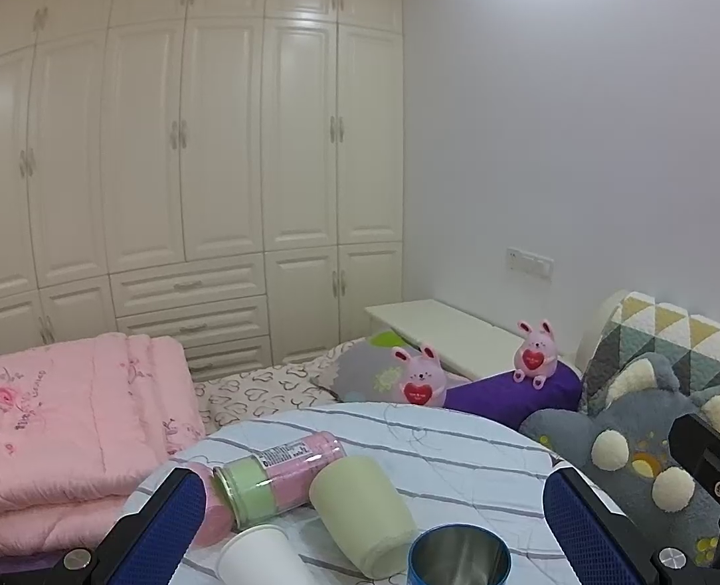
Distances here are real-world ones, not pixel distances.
Between the spot at pixel (x=412, y=250) and the spot at pixel (x=332, y=128), the distance is 2.6 ft.
The z-distance from the camera to the spot at pixel (x=499, y=117) is 4.9 ft.
The Euclidean distance from the spot at pixel (x=279, y=394) to the spot at pixel (x=460, y=307) measures 3.0 ft.
The camera sees the spot at pixel (x=412, y=250) at a depth of 7.3 ft.
